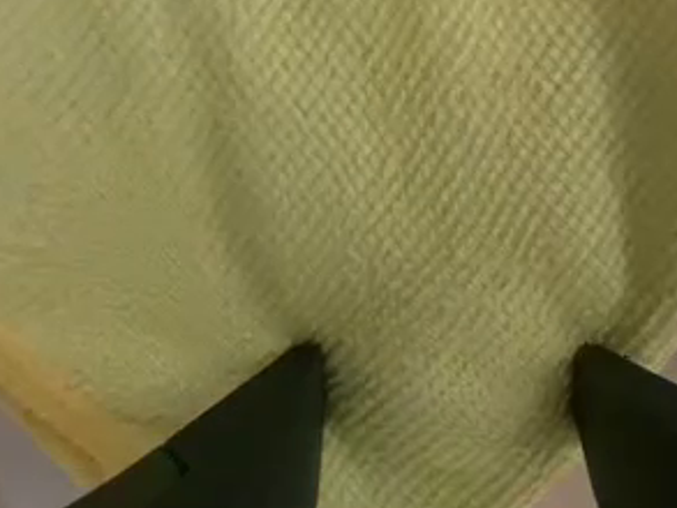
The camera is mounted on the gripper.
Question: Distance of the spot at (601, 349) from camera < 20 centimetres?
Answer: yes

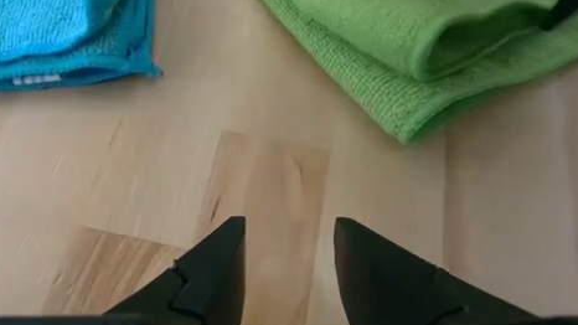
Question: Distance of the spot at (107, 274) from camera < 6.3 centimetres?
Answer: no

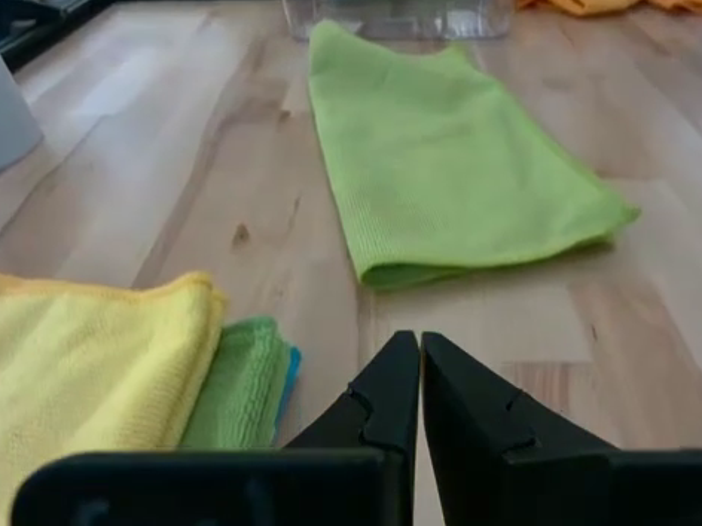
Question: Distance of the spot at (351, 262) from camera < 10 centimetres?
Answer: no

